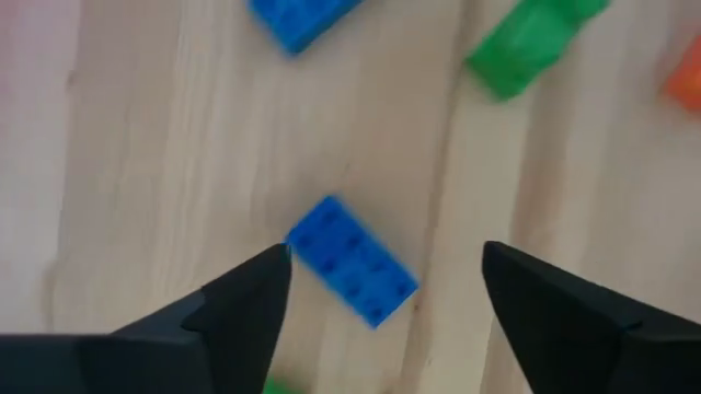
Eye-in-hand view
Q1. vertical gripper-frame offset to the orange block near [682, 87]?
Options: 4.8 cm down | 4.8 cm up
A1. 4.8 cm up

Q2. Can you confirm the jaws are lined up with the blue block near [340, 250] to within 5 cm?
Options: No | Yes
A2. Yes

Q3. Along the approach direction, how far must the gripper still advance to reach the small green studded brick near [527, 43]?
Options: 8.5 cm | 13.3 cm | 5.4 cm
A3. 8.5 cm

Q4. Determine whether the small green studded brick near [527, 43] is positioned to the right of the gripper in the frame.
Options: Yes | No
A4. Yes

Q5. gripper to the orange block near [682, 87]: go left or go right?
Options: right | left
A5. right

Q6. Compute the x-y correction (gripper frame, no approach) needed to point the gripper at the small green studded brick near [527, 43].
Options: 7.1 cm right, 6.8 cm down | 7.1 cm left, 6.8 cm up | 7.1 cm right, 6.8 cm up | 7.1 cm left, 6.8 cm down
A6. 7.1 cm right, 6.8 cm up

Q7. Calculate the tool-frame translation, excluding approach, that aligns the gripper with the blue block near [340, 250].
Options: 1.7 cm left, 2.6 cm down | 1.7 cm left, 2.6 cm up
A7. 1.7 cm left, 2.6 cm down

